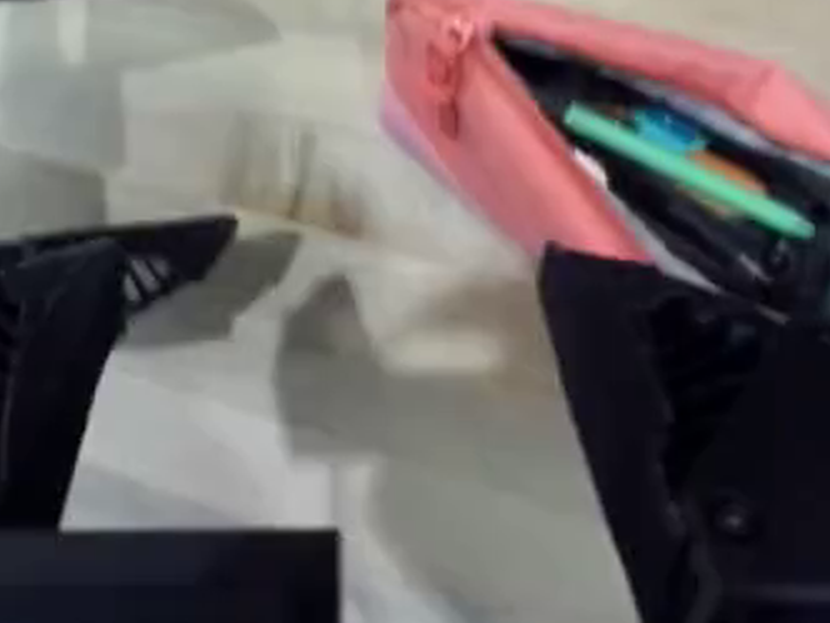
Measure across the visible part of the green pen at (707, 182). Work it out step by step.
Actual size ~ 11.1 cm
Opposite edges: (565, 113), (812, 234)
Size in the image = sqrt((812 - 565)**2 + (234 - 113)**2) = 275 px
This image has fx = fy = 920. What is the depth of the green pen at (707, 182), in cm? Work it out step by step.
Depth = focal length * actual size / size in the image = 920 * 11.1 / 275 = 37.1 cm
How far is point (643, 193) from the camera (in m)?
0.385
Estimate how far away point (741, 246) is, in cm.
37.7
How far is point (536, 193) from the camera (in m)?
0.350
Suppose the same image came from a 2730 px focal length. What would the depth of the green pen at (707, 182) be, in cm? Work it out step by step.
Depth = focal length * actual size / size in the image = 2730 * 11.1 / 275 = 110.2 cm
